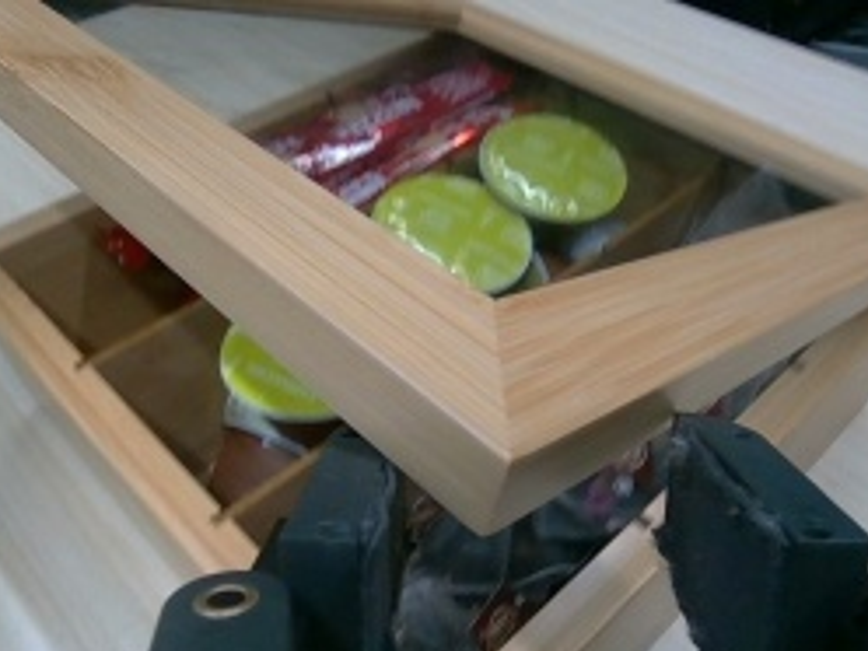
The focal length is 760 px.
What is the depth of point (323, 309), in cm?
9.2
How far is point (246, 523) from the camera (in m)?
0.179
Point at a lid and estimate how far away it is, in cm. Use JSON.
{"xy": [439, 211], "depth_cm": 25.2}
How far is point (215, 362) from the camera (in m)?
0.238
